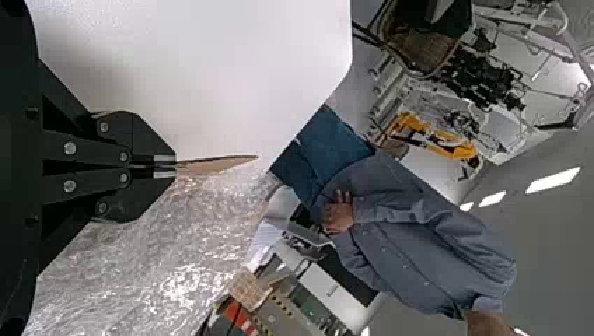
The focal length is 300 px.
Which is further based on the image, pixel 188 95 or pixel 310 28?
pixel 310 28

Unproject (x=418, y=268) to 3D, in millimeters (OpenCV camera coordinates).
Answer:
(401, 337, 1002)

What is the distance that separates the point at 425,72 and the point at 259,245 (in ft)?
4.885

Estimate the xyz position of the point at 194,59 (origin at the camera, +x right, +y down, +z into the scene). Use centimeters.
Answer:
(-10.9, -11.4, 31.9)

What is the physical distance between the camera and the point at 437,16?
1.186 m

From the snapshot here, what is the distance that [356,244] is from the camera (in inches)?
43.65

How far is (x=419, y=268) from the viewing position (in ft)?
3.278

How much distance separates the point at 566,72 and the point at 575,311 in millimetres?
4140

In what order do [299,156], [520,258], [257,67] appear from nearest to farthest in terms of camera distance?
1. [257,67]
2. [299,156]
3. [520,258]

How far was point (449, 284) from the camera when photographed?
976mm

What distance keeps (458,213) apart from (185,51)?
90.2cm

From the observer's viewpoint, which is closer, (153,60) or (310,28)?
(153,60)

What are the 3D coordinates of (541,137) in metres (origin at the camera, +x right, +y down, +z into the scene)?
(4.792, -0.572, 5.891)

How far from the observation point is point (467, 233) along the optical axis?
0.905 metres

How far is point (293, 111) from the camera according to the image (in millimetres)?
556

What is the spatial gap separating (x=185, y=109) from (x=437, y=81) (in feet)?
10.143

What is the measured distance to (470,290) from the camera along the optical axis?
0.957 metres

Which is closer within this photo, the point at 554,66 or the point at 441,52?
the point at 441,52

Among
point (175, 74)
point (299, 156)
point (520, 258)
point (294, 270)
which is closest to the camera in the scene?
point (175, 74)

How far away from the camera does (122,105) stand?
0.287 metres

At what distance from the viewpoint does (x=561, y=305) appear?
2.811 meters

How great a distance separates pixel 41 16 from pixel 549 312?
398.1 centimetres

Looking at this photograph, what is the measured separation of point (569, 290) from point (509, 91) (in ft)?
6.582
